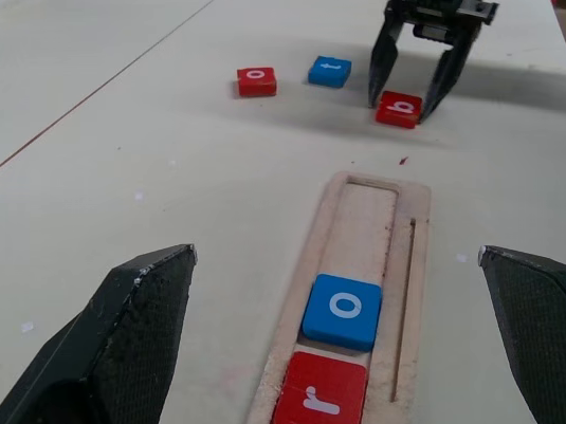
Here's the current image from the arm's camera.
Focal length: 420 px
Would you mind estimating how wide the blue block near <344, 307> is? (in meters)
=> 0.031 meters.
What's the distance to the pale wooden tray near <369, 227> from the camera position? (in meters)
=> 0.230 meters.
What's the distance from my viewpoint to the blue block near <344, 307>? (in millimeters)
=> 185 millimeters.
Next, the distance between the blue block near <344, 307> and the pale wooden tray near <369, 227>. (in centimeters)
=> 6.0 centimeters.
